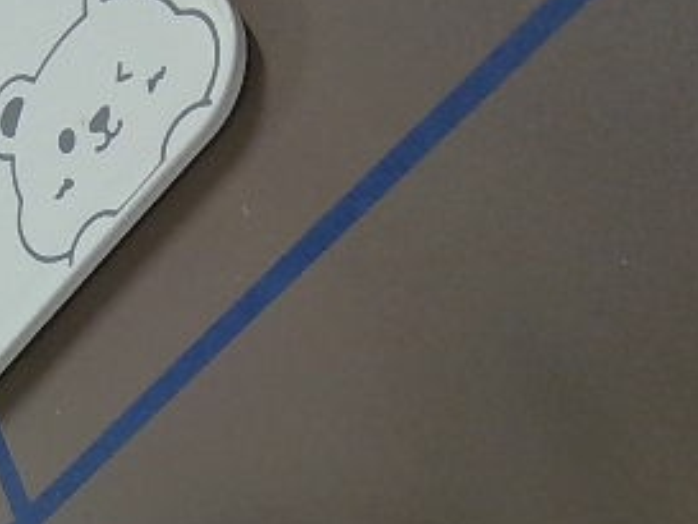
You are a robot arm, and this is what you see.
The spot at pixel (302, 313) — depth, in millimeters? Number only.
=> 373
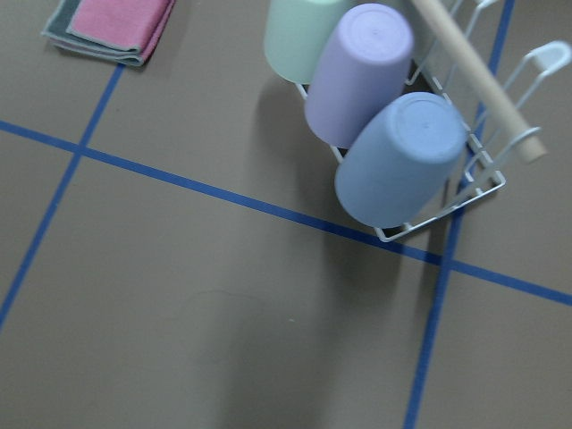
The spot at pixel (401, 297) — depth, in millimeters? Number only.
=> 382
